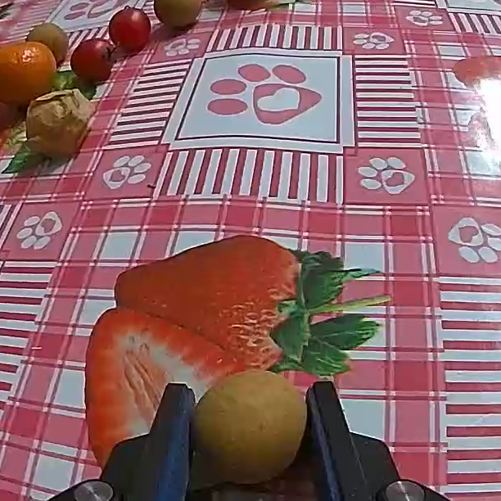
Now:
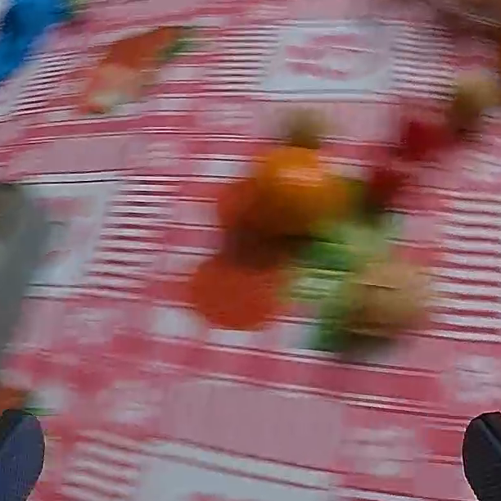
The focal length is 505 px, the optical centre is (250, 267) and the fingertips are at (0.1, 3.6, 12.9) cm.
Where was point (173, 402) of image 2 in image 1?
out of view
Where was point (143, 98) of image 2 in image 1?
out of view
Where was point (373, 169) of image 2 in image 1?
[75, 54]
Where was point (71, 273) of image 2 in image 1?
out of view
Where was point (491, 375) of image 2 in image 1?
[138, 167]
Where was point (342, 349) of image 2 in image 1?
[31, 169]
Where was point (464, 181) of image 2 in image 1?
[164, 56]
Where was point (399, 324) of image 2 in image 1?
[77, 147]
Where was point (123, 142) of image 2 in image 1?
out of view
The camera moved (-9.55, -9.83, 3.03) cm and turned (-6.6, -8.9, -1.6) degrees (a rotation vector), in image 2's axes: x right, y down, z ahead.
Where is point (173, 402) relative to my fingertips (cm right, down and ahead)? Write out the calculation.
Match in image 1: out of view, so can't triangulate
Depth ≈ 18.5 cm
Right of the camera ≈ -2.9 cm
Down from the camera ≈ 5.1 cm
From the fingertips = (right, down, depth) - fingertips = (-2.9, 5.1, 18.5) - (0.1, 3.6, 12.9) = (-3.0, 1.5, 5.6) cm
Would closing now pinch that exact spot? no
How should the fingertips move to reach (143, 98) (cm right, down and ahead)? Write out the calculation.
Match in image 1: out of view, so can't triangulate
Depth ≈ 27.7 cm
Right of the camera ≈ -6.2 cm
Down from the camera ≈ -9.8 cm
From the fingertips = (right, down, depth) - fingertips = (-6.2, -9.8, 27.7) - (0.1, 3.6, 12.9) = (-6.3, -13.4, 14.8) cm
Would closing now pinch that exact spot? no
